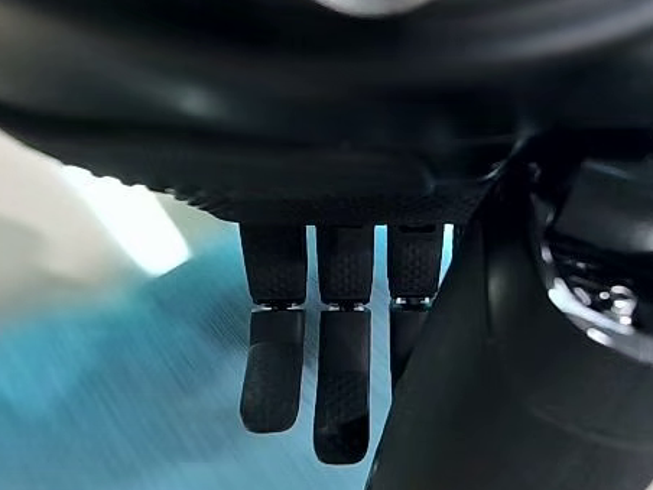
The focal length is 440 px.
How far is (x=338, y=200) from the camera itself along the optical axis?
9.3 cm

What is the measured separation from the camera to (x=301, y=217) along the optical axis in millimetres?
100

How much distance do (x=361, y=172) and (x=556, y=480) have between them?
5.7 centimetres

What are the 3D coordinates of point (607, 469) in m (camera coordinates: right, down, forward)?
(0.043, 0.034, 0.059)

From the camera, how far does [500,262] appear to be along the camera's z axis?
0.062 m

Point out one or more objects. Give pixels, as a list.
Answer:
- blue cloth (83, 399)

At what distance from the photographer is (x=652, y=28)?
0.148ft

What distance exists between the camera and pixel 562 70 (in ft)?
0.161

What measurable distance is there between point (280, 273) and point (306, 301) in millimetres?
19

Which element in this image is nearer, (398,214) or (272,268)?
(398,214)

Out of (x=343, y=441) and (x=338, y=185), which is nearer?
(x=338, y=185)

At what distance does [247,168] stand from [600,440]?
65 millimetres

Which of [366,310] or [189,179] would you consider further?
[366,310]

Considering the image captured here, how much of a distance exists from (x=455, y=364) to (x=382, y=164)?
0.034 metres

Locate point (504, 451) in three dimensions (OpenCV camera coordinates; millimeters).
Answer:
(28, 33, 64)

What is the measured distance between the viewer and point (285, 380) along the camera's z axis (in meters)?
0.147

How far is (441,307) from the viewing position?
0.072 m

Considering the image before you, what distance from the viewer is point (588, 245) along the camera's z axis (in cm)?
6.0
